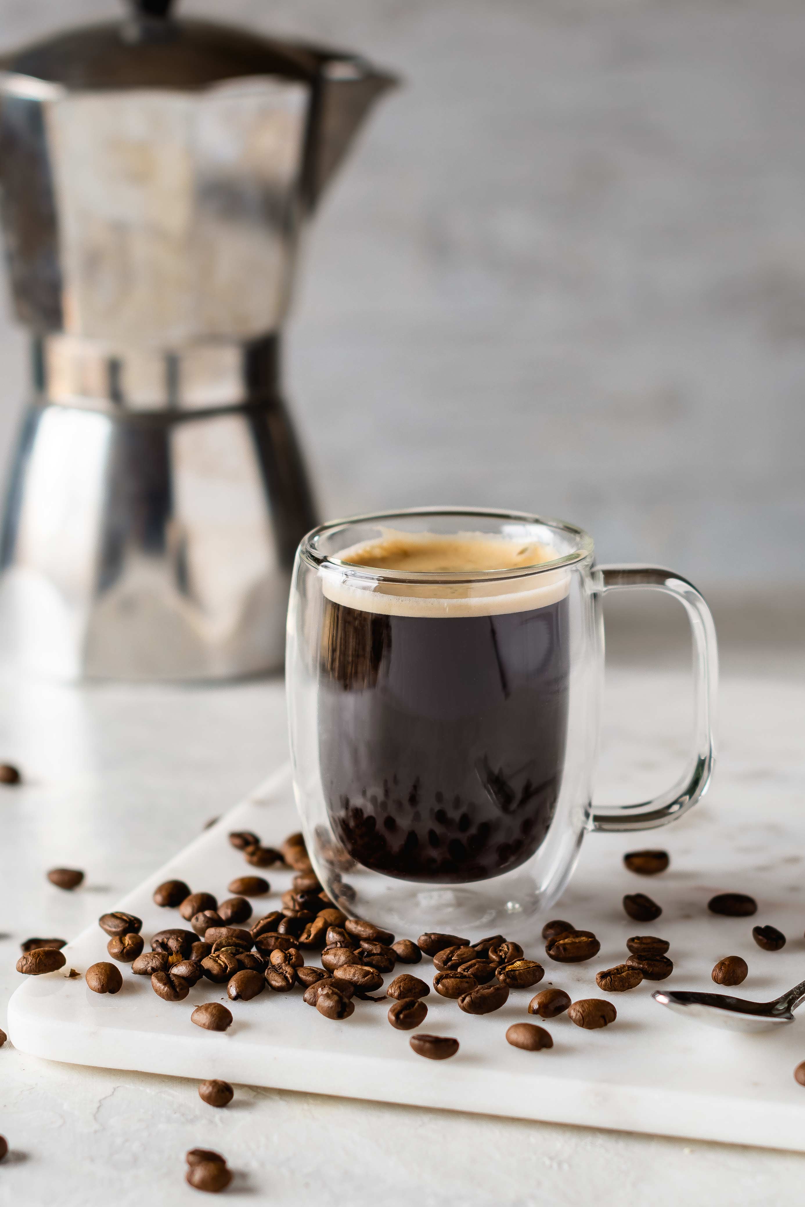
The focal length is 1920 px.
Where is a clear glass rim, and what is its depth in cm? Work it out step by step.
Position in the image: (444, 576)
Opposite edges: (300, 547), (592, 544)
Size in pixels = sqrt((592 - 300)^2 + (547 - 544)^2) = 292 px
Real size: about 7.5 cm
Depth = focal length * real size / size in pixels = 1920 * 7.5 / 292 = 49.3 cm
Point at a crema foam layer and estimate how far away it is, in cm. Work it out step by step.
Position in the image: (447, 563)
Opposite edges: (321, 575), (567, 575)
Size in pixels = 567 - 321 = 246 px
Real size: about 6.3 cm
Depth = focal length * real size / size in pixels = 1920 * 6.3 / 246 = 49.2 cm
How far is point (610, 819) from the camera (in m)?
0.513
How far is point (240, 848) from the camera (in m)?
0.549
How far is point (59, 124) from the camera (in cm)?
64.5
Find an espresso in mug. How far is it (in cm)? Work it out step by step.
Position in the image: (444, 707)
Opposite edges: (435, 881), (451, 536)
Size in pixels = sqrt((451 - 435)^2 + (881 - 536)^2) = 345 px
Real size: about 8.8 cm
Depth = focal length * real size / size in pixels = 1920 * 8.8 / 345 = 49.0 cm
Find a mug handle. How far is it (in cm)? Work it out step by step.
Position in the image: (702, 699)
Opposite edges: (666, 824), (671, 571)
Size in pixels = sqrt((671 - 666)^2 + (824 - 571)^2) = 253 px
Real size: about 6.6 cm
Depth = focal length * real size / size in pixels = 1920 * 6.6 / 253 = 50.1 cm
